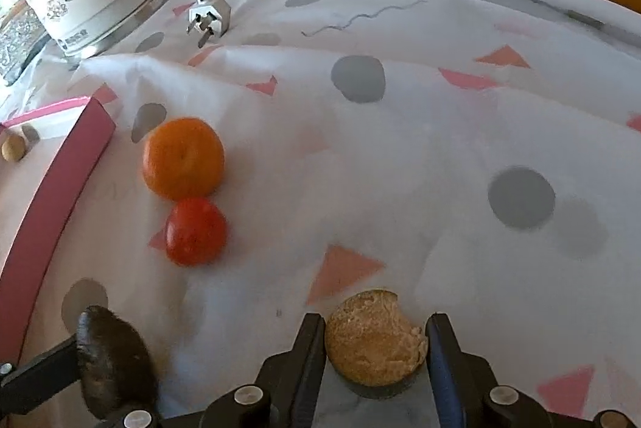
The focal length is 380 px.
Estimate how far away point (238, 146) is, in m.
0.180
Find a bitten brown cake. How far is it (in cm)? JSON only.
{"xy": [375, 338], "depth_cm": 11.0}
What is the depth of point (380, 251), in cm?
15.1
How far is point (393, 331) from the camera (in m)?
0.112
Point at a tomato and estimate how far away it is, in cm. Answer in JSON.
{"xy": [196, 231], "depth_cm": 13.8}
